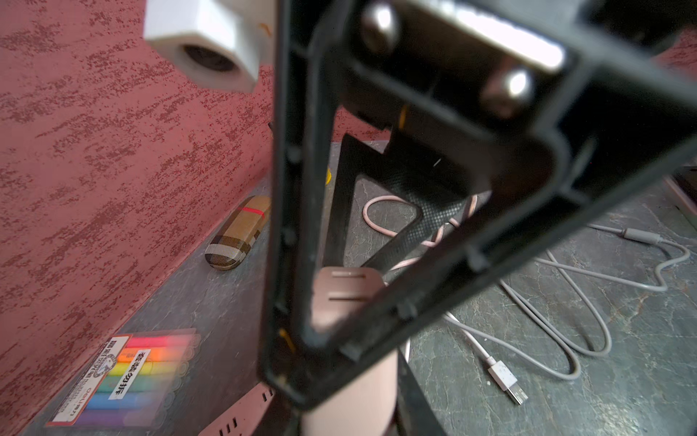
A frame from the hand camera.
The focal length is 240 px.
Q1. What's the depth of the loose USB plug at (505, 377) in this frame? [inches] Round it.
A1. I'd say 9 inches.

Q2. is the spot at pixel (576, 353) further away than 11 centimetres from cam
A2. yes

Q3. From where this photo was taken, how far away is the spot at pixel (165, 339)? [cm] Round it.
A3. Estimated at 32 centimetres.

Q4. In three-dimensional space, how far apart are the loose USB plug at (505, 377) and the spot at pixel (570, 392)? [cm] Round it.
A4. That's roughly 5 centimetres.

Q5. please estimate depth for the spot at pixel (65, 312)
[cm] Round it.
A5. Close to 33 centimetres.

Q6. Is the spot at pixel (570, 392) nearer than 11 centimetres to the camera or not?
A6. no

